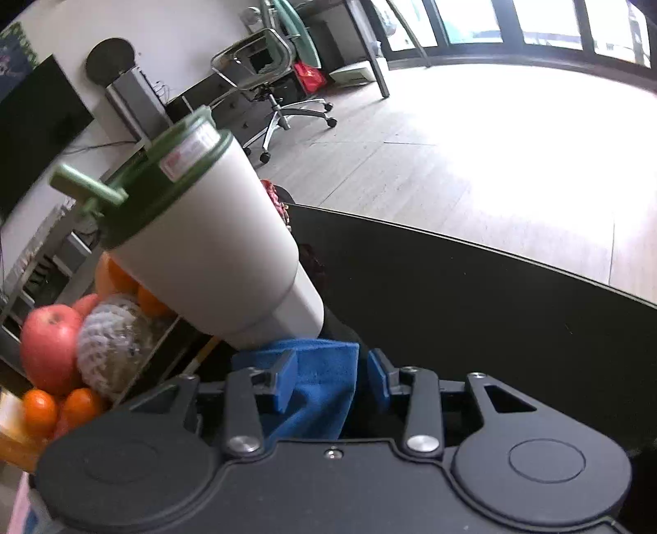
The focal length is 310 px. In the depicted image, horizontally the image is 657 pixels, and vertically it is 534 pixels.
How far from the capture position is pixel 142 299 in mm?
191

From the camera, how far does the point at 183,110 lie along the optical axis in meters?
1.504

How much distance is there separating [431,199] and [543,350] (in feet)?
2.499

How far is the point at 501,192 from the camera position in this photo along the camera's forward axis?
28.49 inches

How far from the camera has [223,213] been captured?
0.356 ft

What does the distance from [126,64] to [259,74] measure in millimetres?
1033

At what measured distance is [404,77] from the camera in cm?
166.0

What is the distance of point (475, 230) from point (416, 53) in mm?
1903

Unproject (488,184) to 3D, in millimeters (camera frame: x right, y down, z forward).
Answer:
(437, -283, 762)

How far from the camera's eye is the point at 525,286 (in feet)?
0.504

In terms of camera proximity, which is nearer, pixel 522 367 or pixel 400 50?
pixel 522 367

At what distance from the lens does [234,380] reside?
0.274ft

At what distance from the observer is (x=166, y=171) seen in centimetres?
8.9

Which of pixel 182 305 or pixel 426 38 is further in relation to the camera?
pixel 426 38

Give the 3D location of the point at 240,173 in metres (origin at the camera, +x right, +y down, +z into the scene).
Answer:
(-0.038, -0.044, 0.113)

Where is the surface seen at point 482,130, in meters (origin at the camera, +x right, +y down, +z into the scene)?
(0.553, -0.578, 0.948)

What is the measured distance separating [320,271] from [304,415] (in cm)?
12.1

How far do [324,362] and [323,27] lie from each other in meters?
2.679

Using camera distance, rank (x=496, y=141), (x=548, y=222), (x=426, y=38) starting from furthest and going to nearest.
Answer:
(x=426, y=38) → (x=496, y=141) → (x=548, y=222)

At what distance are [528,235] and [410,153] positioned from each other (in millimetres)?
572

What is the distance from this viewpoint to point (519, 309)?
0.482 feet

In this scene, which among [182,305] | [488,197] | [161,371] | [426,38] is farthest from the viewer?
[426,38]
